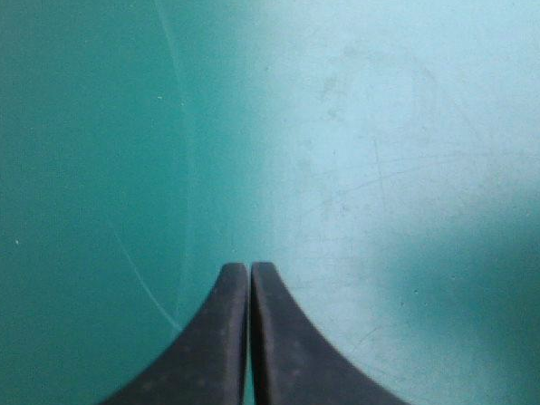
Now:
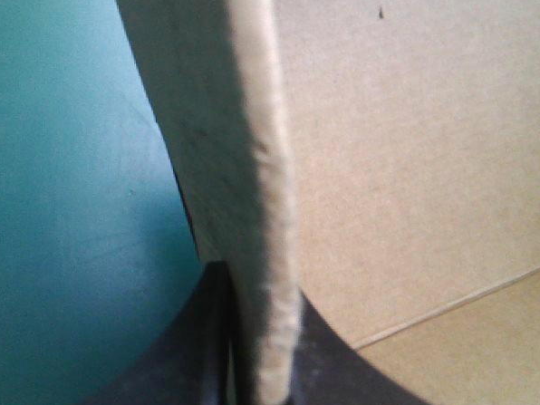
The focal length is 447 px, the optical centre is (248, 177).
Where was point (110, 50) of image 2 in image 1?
[426, 42]
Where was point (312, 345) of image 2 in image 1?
on the gripper
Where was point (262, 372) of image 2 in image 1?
moved
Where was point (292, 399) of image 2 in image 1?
on the gripper
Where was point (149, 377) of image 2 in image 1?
on the gripper
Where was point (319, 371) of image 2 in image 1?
on the gripper
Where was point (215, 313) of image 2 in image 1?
on the gripper
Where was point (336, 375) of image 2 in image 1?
on the gripper
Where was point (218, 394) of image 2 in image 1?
on the gripper
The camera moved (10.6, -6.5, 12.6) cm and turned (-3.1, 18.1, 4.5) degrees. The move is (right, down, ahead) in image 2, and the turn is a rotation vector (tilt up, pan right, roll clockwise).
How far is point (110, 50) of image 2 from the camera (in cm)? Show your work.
In image 1: (426, 42)
Lens distortion: small
Without the rotation = (426, 42) rotated by (3.1, -18.1, -4.5) degrees = (267, 17)
Shift in x = 267 - 110 = 157 px
Pixels from centre = 267 - 248 = 19 px
Depth = (focal length * move right - pixels from centre * move ahead) / shift = (447 * 10.6 - 19 * 12.6) / 157 = (4738.2 - 239.4) / 157 = 4498.8 / 157 = 28.7 cm
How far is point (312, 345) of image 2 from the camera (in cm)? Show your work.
In image 1: it moves with the camera, so can't triangulate
Estimated depth ~ 7.8 cm
